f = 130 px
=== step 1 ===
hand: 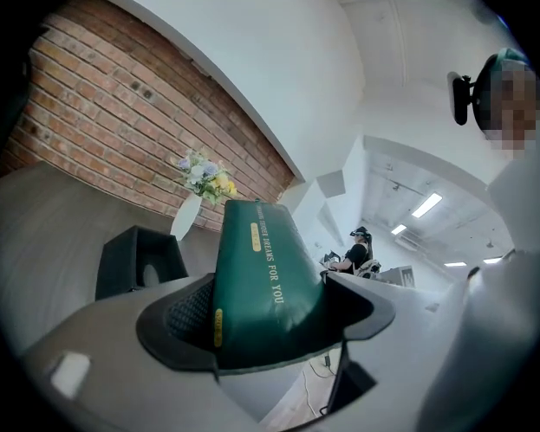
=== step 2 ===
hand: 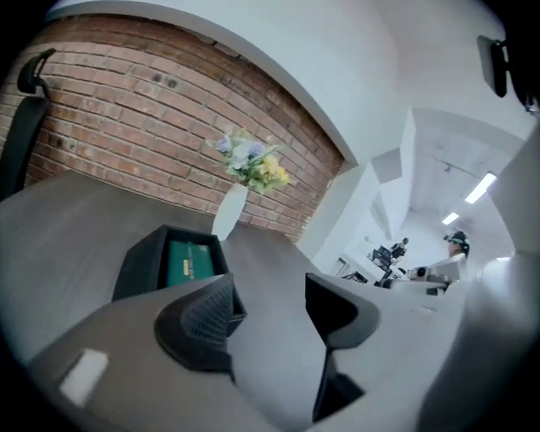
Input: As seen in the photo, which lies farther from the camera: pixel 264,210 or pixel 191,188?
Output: pixel 264,210
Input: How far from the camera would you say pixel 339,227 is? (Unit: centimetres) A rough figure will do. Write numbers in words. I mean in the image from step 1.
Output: two hundred thirty-six centimetres
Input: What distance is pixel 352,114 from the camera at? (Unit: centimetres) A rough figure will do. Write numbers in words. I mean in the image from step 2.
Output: fifty-three centimetres
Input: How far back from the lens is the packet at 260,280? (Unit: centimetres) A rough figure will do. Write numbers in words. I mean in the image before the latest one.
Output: eight centimetres
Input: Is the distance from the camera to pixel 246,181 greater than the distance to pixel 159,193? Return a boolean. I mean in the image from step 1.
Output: true
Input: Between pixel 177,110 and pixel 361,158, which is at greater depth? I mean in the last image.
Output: pixel 361,158
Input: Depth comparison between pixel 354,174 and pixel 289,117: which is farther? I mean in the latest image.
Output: pixel 354,174
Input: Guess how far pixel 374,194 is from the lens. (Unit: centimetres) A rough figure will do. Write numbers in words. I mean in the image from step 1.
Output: three hundred one centimetres
